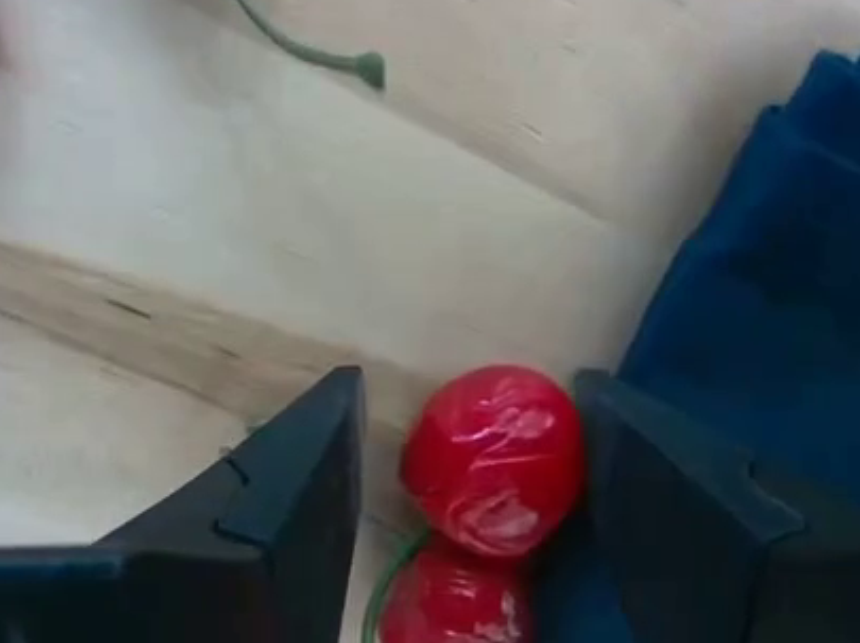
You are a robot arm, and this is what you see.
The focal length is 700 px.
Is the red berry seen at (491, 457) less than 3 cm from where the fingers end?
Yes
